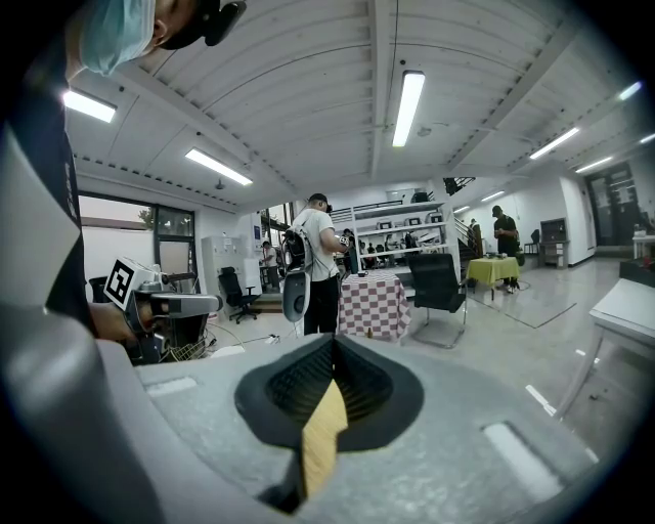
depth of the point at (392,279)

1.49 m

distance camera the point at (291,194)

3.76 m

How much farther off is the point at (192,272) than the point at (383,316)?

1.46 m

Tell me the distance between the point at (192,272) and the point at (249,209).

2.37 m

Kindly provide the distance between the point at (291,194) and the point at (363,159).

1.97 m

